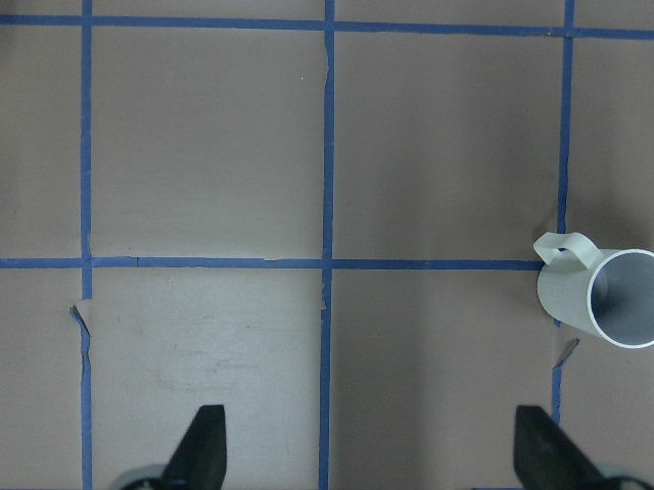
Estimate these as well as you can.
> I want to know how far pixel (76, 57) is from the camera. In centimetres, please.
46.7 centimetres
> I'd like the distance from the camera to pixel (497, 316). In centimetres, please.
48.9 centimetres
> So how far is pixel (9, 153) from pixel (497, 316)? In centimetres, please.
51.9 centimetres
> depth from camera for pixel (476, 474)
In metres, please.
0.494 metres
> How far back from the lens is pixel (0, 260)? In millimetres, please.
471 millimetres
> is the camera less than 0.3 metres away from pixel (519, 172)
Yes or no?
no
